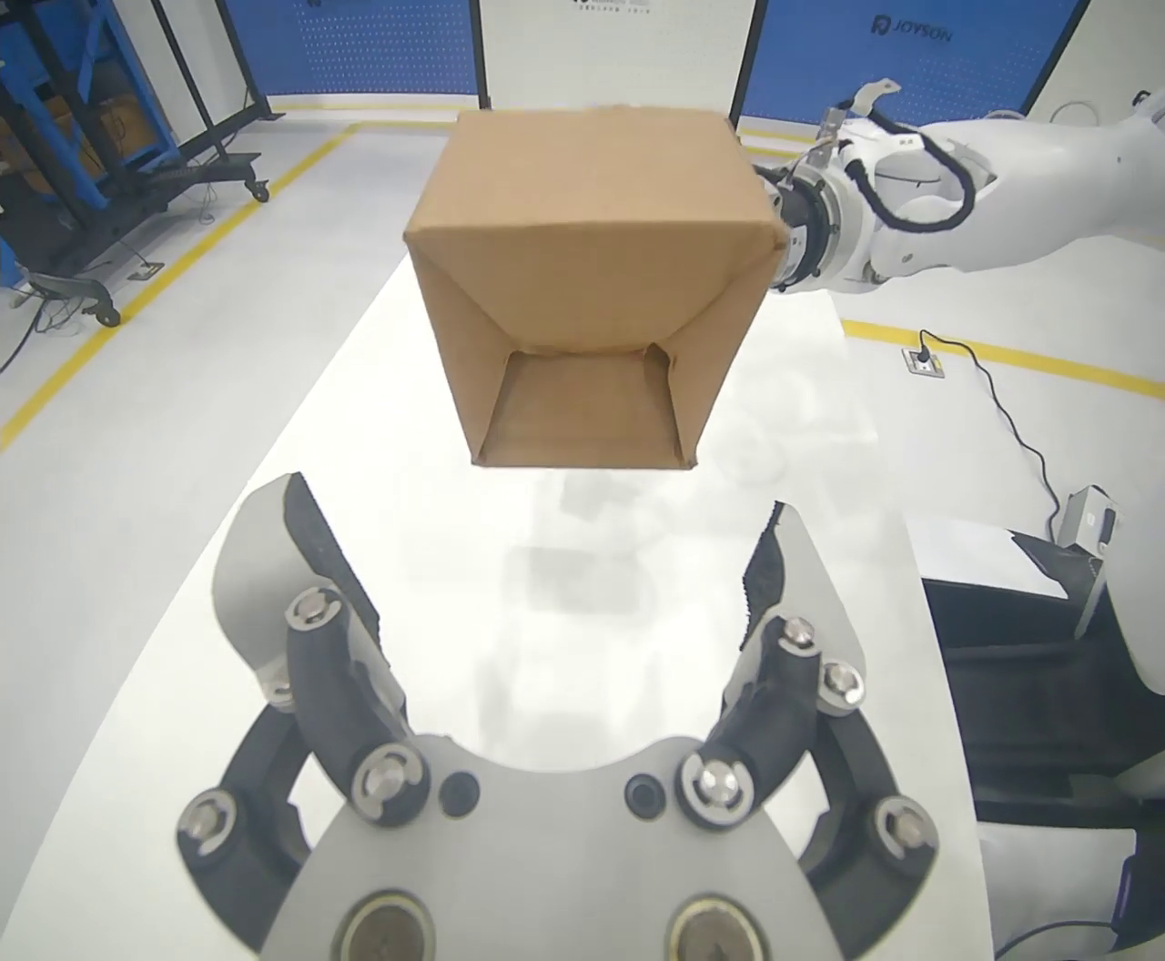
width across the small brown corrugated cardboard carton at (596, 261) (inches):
3.0
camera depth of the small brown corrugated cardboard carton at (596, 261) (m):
0.091
